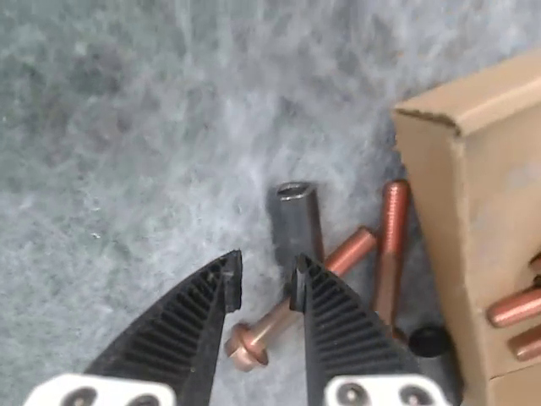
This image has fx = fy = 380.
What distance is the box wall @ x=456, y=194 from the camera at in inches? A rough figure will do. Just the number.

4

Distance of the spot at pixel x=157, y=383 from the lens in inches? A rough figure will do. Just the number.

3

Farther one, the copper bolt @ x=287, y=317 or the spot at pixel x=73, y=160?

copper bolt @ x=287, y=317

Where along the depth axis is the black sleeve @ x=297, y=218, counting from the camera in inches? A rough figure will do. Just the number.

5

